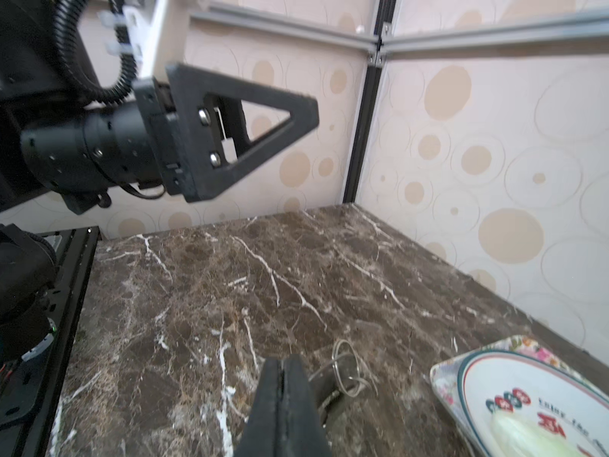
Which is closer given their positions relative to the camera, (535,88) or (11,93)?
(11,93)

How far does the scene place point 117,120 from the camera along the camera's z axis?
16.0 cm

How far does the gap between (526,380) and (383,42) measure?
2.374 feet

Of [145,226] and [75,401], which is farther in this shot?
[145,226]

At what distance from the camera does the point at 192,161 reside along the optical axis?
131mm

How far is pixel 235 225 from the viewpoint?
0.636 meters

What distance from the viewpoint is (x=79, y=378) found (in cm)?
28.7

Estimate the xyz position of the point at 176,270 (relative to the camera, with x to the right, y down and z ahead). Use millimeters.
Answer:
(-247, 74, 469)

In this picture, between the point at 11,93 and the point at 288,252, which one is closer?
the point at 11,93

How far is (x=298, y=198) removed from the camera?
80.8cm

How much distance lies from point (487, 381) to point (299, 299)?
0.886 ft

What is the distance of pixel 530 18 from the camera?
1.464ft

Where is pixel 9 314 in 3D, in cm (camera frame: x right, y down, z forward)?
(-33.0, 9.0, 25.7)

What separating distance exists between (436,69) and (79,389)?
83.5 cm

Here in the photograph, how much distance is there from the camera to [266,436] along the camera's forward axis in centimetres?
6.2

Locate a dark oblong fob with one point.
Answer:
(329, 390)

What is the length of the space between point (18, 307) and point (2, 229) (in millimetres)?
86

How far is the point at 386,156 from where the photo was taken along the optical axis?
0.765 m
